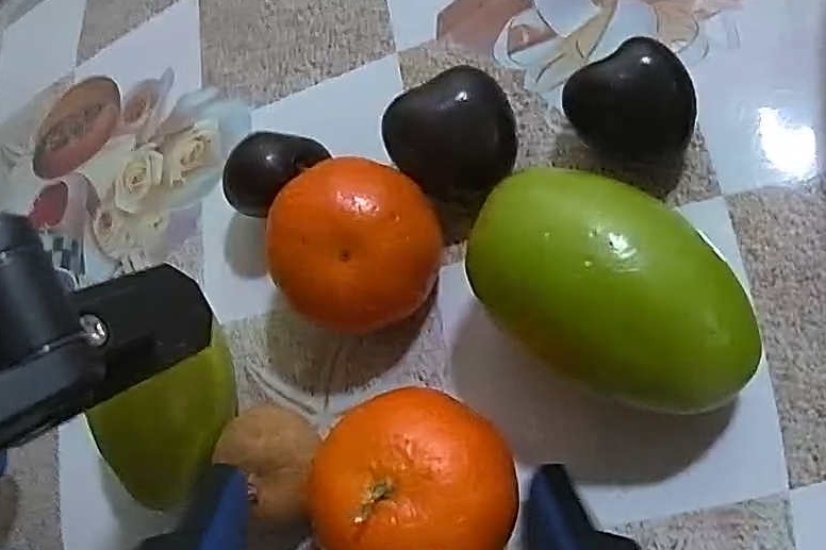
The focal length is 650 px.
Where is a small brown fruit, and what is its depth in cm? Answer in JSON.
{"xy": [268, 443], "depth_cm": 12.9}
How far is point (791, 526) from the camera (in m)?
0.10
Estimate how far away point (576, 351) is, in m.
0.10
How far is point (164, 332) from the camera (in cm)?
10.9
